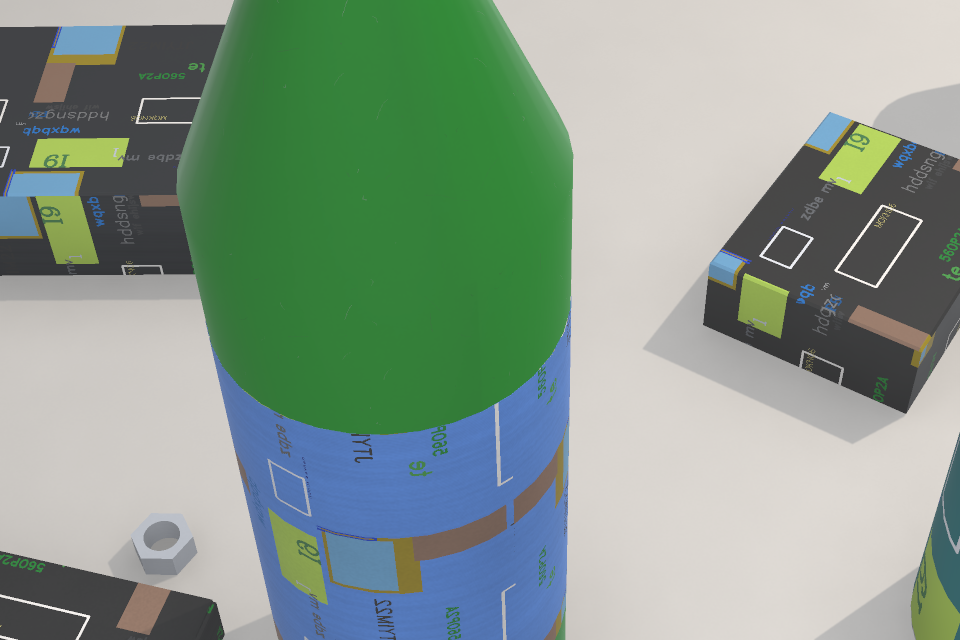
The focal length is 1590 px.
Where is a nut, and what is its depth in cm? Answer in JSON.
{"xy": [157, 532], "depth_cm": 47.1}
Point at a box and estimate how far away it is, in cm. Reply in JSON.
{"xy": [848, 263], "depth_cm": 50.2}
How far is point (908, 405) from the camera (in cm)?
49.5
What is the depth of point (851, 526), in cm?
47.0
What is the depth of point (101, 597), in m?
0.440
